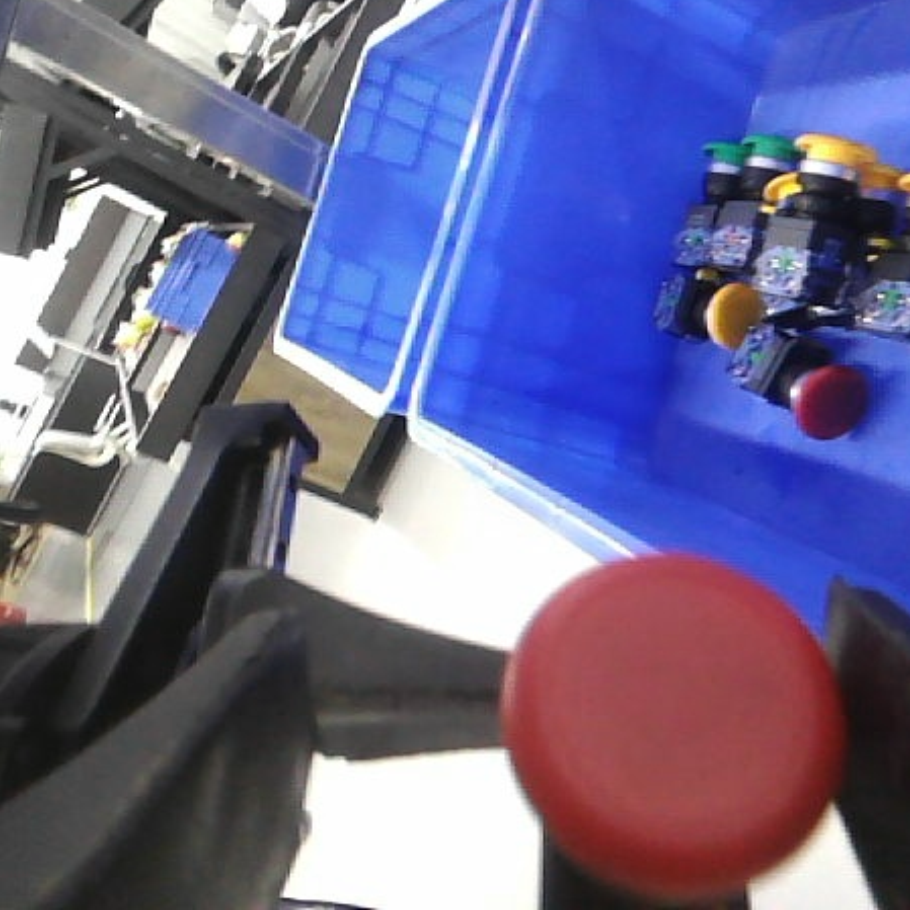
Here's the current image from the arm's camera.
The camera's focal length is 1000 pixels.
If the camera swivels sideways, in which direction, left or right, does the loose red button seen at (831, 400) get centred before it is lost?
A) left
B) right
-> B)
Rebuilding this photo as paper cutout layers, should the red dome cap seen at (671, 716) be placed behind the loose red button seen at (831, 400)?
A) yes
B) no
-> B)
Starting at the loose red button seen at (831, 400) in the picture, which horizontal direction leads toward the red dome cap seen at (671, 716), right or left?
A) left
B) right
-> A)
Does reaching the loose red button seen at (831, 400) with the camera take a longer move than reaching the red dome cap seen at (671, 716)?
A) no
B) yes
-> B)
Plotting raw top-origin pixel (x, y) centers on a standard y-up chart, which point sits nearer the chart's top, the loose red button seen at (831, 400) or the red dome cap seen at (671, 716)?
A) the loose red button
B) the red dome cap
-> B)
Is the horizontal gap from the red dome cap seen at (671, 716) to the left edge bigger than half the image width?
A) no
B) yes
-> B)
